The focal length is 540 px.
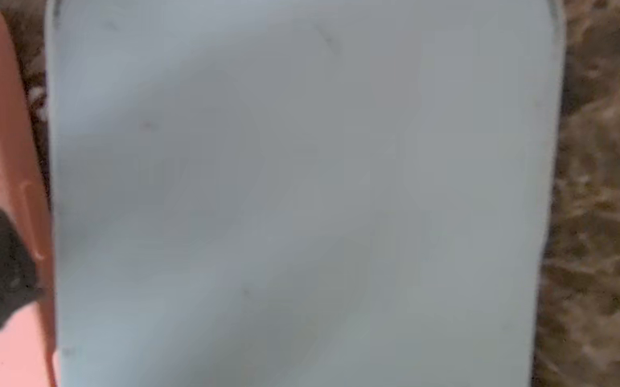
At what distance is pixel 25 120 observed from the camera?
0.14m

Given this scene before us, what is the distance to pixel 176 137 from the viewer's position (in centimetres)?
7.7

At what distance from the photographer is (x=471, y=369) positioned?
0.08 m

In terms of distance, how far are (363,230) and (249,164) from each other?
0.74 inches

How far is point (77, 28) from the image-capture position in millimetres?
76

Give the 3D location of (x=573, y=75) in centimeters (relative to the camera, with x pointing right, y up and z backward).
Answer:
(4.1, 1.7, -8.7)

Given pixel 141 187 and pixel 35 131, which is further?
pixel 35 131

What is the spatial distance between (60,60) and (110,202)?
0.065 ft

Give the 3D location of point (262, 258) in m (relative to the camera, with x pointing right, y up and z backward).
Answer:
(-0.007, -0.009, -0.078)

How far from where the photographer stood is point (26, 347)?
143mm

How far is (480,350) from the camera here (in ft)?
0.26

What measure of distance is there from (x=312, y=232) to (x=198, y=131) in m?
0.02

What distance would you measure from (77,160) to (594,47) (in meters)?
0.08

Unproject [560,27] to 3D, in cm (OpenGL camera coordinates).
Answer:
(3.7, 2.2, -8.4)

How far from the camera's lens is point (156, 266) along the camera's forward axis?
0.255 feet

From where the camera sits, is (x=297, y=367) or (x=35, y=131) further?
(x=35, y=131)

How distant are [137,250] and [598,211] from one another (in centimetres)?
7.1

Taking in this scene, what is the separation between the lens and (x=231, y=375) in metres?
0.08

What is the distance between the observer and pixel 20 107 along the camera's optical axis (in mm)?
135
